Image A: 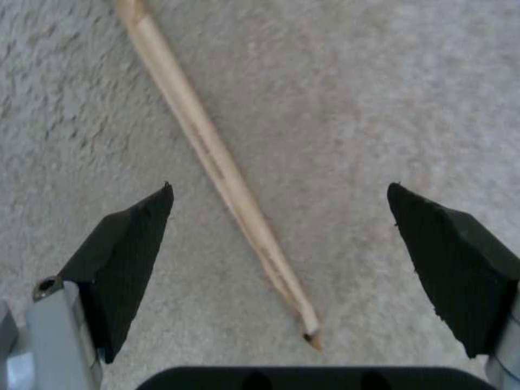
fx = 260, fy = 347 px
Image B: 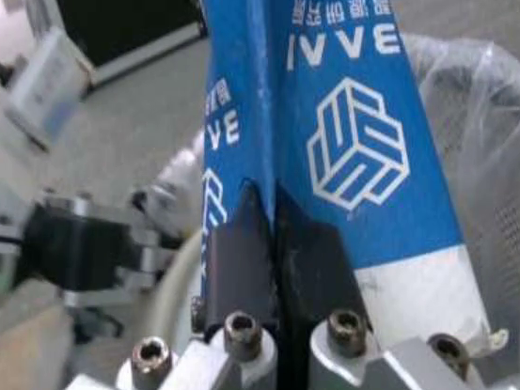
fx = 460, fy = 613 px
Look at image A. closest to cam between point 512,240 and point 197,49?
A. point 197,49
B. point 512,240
A
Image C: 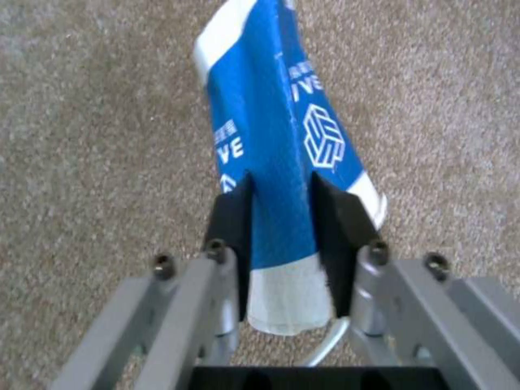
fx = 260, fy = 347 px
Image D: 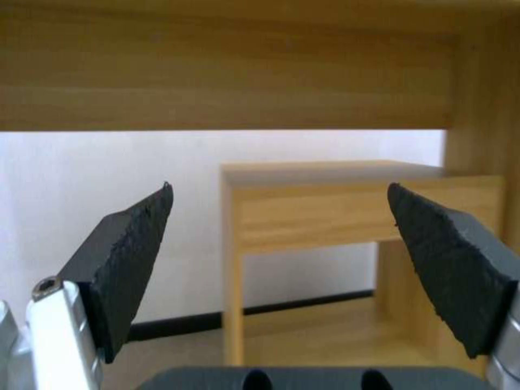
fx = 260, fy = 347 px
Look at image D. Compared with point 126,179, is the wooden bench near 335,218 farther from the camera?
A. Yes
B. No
B
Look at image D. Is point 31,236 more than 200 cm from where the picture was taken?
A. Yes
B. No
B
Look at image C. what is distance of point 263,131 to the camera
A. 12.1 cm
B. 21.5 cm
A
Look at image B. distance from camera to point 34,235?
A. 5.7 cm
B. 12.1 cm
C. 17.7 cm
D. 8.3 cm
C
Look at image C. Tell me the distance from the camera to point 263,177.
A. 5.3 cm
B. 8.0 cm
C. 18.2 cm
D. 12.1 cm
D
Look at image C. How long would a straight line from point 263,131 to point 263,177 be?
1.6 cm
